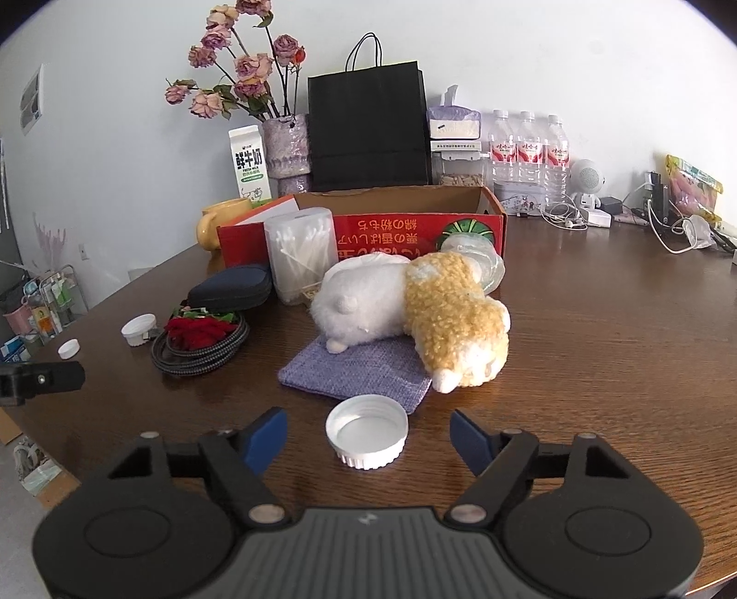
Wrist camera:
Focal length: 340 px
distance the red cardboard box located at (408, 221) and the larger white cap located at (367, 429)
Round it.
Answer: 9 in.
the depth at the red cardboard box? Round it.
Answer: 13 in.
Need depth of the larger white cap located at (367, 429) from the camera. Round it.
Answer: 7 in.
